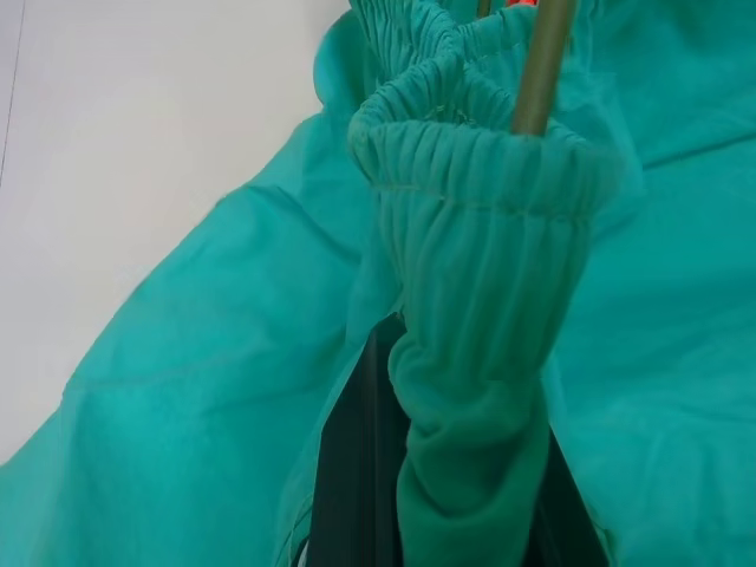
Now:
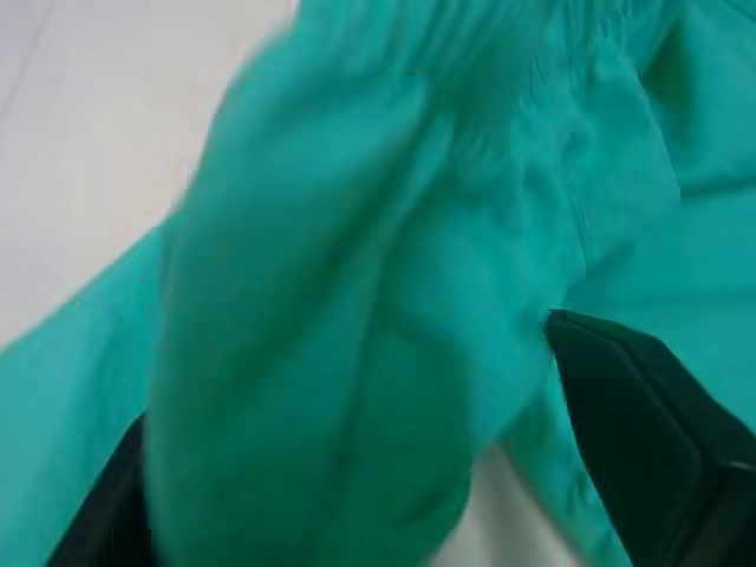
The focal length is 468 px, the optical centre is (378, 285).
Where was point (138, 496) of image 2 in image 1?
on the gripper
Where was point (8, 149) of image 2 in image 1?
[5, 221]
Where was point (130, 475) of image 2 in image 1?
on the gripper
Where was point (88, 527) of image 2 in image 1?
on the gripper
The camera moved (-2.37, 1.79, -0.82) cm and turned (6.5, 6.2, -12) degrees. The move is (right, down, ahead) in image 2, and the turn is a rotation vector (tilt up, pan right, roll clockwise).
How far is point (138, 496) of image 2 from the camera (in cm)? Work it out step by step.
Match in image 1: it moves with the camera, so can't triangulate
Depth by eye: about 6.5 cm
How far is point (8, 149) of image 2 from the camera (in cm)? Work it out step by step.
Match in image 1: (5, 221)
Lens distortion: small
With the camera's turn undone = (5, 221) rotated by (-6.5, -6.2, 12) degrees = (-59, 183)
Disparity in x = -59 - 8 = -67 px
Pixels from centre = -59 - 378 = -437 px
Depth = (focal length * move right - pixels from centre * move ahead) / disparity = (468 * (-2.37) - (-437) * (-0.82)) / (-67) = (-1109.16 - 358.34) / (-67) = -1467.5 / (-67) = 21.9 cm
